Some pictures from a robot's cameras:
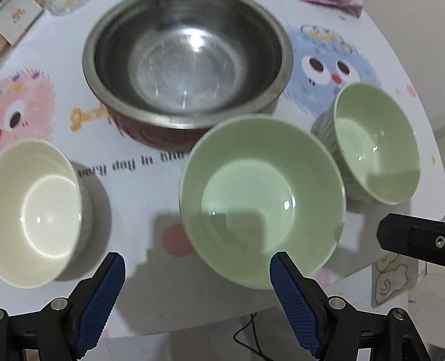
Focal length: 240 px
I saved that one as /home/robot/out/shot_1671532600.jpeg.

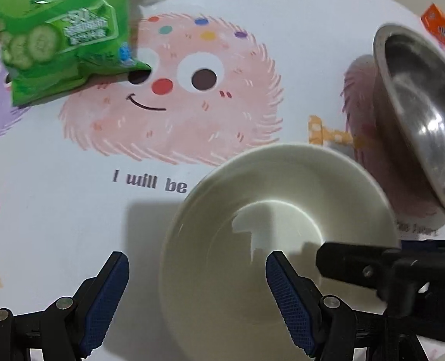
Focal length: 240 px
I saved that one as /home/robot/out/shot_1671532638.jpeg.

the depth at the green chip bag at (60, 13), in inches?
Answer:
The image puts the green chip bag at (60, 13) at a depth of 3.9 inches.
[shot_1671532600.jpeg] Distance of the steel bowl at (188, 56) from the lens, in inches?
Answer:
The image puts the steel bowl at (188, 56) at a depth of 9.1 inches.
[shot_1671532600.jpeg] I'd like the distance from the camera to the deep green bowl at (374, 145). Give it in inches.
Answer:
Relative to the camera, the deep green bowl at (374, 145) sits at a depth of 9.2 inches.
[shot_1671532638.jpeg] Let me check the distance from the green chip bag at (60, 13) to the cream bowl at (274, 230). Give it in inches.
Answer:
A straight line from the green chip bag at (60, 13) to the cream bowl at (274, 230) would be 8.0 inches long.
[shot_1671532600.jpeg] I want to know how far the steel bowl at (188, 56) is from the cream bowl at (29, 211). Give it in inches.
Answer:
The cream bowl at (29, 211) lies at a distance from the steel bowl at (188, 56) of about 9.2 inches.
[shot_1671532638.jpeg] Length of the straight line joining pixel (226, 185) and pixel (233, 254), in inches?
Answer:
Pixel (226, 185) and pixel (233, 254) are 2.1 inches apart.
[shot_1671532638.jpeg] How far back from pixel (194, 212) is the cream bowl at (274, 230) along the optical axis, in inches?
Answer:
The extra depth of the cream bowl at (274, 230) over pixel (194, 212) is 1.8 inches.
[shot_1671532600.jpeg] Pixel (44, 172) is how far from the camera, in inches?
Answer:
From the lens, pixel (44, 172) is about 6.9 inches away.
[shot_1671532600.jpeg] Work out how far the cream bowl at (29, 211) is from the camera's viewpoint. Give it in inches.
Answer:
Looking through the camera, the cream bowl at (29, 211) is about 7.0 inches away.
